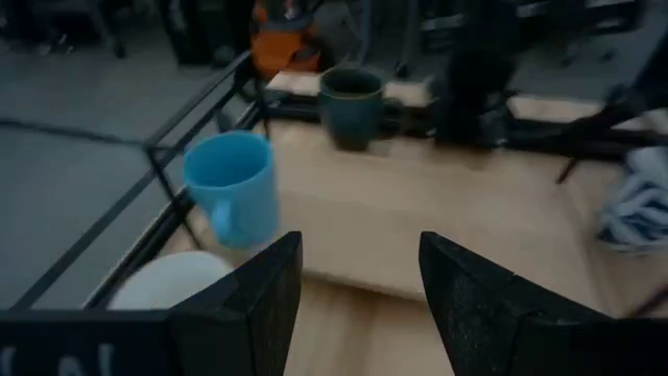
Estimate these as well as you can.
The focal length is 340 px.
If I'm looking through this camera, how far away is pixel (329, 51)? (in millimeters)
About 2159mm.
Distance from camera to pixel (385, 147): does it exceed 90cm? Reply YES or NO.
NO.
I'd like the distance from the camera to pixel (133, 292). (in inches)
About 9.7in.
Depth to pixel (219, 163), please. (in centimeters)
About 35.0cm.
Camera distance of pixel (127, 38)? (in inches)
About 130.7in.
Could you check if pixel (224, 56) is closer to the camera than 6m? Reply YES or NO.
YES.
